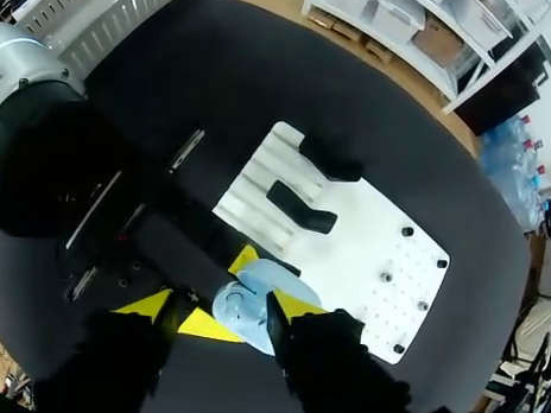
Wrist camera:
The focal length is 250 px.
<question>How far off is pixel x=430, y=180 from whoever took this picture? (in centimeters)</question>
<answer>About 30.3cm</answer>
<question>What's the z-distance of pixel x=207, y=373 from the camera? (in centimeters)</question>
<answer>About 21.7cm</answer>
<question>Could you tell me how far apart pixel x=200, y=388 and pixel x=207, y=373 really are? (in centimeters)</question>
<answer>About 2.4cm</answer>
